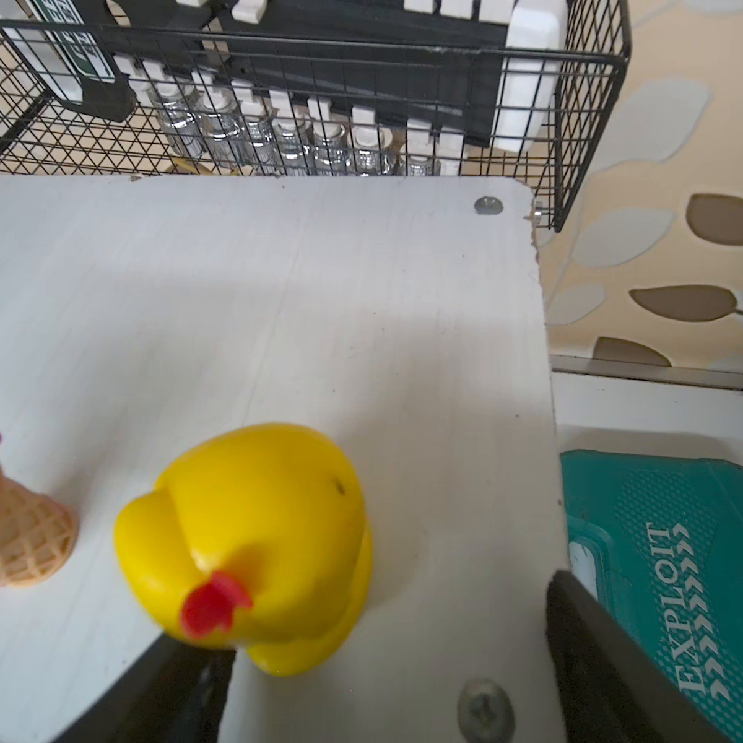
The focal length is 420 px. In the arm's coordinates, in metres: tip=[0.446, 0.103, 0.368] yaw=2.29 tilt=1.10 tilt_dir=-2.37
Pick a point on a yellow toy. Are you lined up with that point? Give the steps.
Yellow toy: pixel (254, 514)
Where the gripper would land if lowered straight down: (388, 608)
Error right in the image ≈ -0.018 m
Error up in the image ≈ 0.005 m
Image right, in the arm's axes = (cos(yaw), sin(yaw)) = (cos(2.29), sin(2.29)) = (-0.659, 0.752)
Image up, in the arm's axes = (-sin(yaw), cos(yaw)) = (-0.752, -0.659)
Move = error right × image right + error up × image up = -0.018 × (-0.659, 0.752) + 0.005 × (-0.752, -0.659) = (0.008, -0.017) m
Target = tip + move = (0.446, 0.103) + (0.008, -0.017) = (0.454, 0.086) m
Distance to move = √(0.008² + (-0.017)²) = 0.019 m
Lined up (within 0.02 m)? 0.019 < 0.02, so yes
